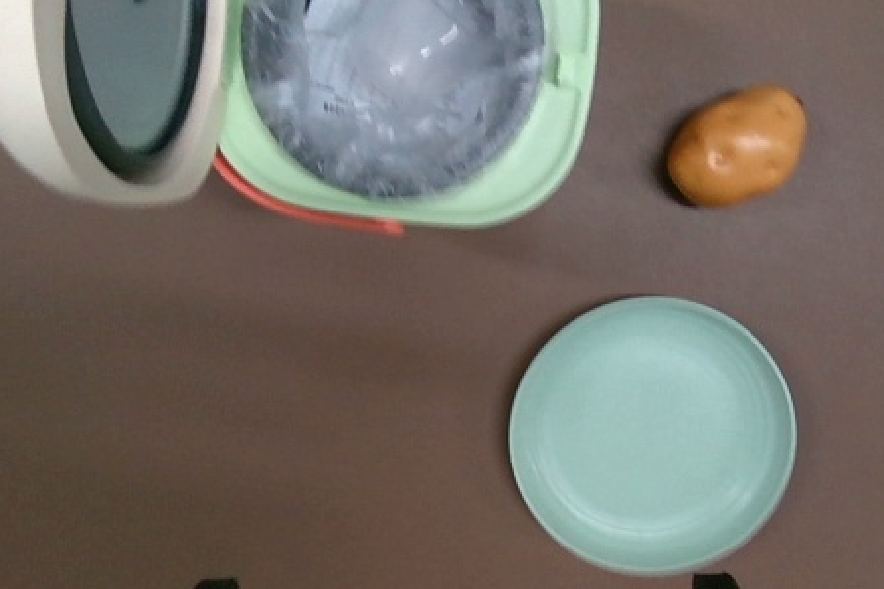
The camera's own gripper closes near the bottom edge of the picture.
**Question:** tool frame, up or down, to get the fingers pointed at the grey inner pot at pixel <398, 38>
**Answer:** Move the gripper up.

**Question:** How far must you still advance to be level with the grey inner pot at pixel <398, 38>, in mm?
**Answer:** The grey inner pot at pixel <398, 38>: 202 mm.

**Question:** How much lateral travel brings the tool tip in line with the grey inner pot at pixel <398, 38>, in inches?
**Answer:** Just about 1.8 in left.

